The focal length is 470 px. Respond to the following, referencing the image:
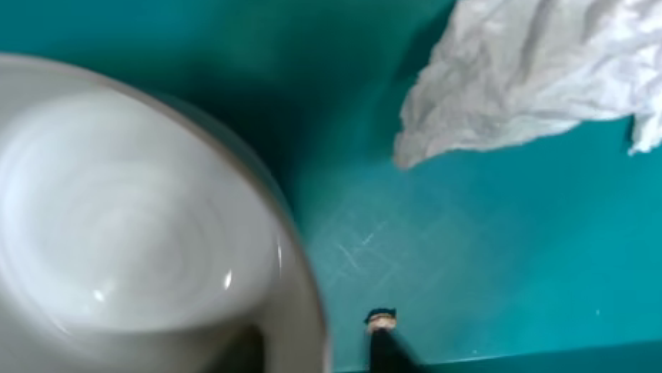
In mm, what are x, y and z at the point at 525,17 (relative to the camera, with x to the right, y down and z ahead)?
(40, -34, 95)

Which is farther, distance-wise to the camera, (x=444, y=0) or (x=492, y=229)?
(x=492, y=229)

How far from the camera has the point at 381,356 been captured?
0.261ft

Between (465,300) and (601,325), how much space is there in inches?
1.82

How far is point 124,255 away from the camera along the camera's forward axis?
0.468 ft

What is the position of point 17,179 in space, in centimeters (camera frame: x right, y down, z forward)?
(-9.0, -0.2, 12.9)

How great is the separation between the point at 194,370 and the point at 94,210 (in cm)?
5.9

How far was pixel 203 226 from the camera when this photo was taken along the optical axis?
0.457 feet

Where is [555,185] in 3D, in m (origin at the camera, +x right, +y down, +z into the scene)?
(0.065, 0.000, 0.136)

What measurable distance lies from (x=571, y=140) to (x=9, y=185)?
0.16 m

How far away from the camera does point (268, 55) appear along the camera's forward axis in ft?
0.41

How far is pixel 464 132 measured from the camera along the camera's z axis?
0.10 metres

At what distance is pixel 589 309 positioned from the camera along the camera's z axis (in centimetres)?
15.1

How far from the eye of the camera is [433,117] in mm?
102

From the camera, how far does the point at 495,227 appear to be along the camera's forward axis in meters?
0.14

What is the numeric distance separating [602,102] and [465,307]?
3.14 inches

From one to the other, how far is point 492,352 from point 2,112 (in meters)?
0.16

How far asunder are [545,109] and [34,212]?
13.9 cm

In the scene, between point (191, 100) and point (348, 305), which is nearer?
point (191, 100)

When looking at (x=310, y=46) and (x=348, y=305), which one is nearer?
(x=310, y=46)

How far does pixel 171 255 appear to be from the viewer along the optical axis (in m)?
0.14
